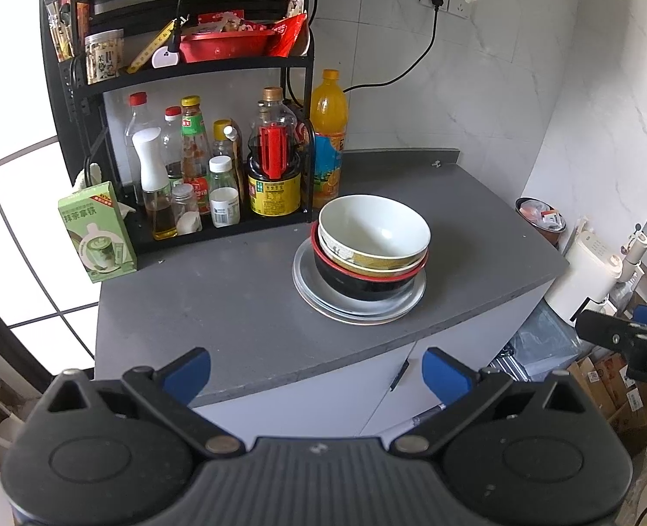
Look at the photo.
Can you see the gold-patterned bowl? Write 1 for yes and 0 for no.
1
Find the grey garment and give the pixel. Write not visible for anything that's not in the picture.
not visible
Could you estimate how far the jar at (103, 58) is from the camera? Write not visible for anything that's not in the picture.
About 13.3 inches.
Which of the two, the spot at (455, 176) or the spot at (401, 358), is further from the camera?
The spot at (455, 176).
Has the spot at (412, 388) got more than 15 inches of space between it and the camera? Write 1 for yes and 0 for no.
1
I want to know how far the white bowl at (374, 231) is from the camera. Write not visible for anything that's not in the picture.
About 19.8 inches.
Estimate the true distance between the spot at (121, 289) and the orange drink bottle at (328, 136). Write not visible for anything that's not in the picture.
About 18.3 inches.
